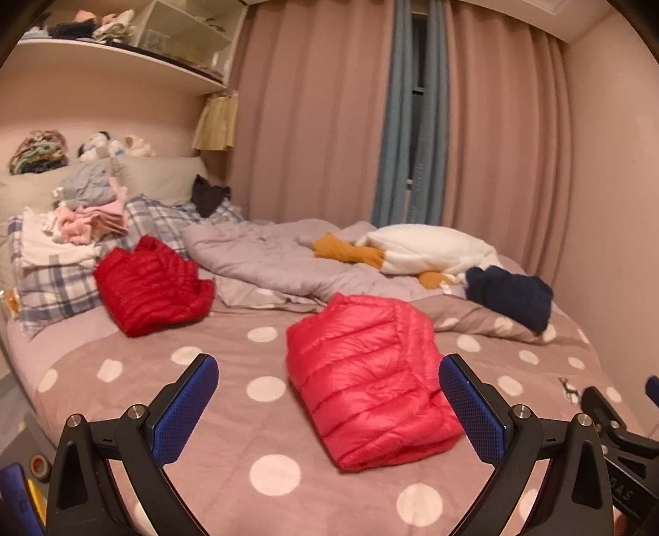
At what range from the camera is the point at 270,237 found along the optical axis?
1.132m

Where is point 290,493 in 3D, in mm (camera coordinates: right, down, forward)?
(-45, 252, 212)

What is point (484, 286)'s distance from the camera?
1.963 feet

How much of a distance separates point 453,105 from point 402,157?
41.9 centimetres

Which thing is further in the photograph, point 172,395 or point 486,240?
point 486,240

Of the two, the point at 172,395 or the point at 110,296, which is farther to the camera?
the point at 110,296

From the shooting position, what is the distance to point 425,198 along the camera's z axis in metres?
1.244

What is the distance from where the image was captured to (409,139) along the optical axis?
1.209 m

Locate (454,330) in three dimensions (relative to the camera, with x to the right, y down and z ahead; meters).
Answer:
(0.299, 0.147, 0.565)

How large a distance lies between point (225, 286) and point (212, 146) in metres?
1.137

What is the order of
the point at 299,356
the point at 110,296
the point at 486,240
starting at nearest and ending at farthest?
the point at 299,356, the point at 110,296, the point at 486,240

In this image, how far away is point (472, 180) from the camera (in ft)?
3.738

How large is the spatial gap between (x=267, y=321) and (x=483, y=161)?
1.251 meters

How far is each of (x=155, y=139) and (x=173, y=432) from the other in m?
1.706

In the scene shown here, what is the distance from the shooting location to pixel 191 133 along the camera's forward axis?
143.6 centimetres

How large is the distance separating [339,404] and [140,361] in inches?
15.07

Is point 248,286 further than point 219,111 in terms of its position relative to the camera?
No

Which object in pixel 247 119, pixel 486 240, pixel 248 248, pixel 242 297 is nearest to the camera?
pixel 242 297

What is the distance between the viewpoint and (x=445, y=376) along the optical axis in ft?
0.333

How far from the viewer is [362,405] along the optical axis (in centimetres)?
26.1

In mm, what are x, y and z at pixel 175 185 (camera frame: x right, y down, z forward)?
(-800, -435, 1151)

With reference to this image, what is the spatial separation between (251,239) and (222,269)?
11.31 inches

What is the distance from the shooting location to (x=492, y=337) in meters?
0.561
